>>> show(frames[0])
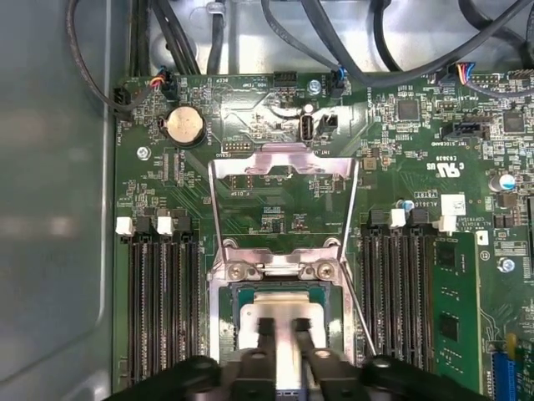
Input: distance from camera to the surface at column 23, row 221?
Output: around 117 millimetres
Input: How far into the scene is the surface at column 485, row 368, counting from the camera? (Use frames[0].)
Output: around 173 millimetres
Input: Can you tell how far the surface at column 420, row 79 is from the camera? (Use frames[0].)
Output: around 184 millimetres
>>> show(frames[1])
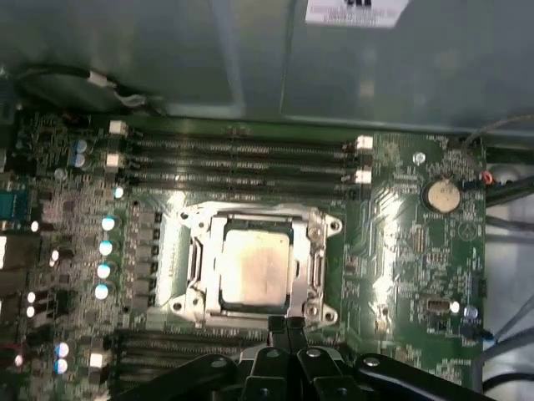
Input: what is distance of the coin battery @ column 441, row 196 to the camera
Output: around 204 millimetres
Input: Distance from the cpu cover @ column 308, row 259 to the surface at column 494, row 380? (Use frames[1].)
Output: around 141 millimetres
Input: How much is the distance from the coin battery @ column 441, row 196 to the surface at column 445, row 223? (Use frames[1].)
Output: around 18 millimetres
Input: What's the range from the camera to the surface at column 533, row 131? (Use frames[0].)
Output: around 181 millimetres
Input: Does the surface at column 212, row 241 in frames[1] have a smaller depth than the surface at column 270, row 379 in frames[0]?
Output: no
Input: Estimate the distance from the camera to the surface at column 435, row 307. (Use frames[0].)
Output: around 165 millimetres
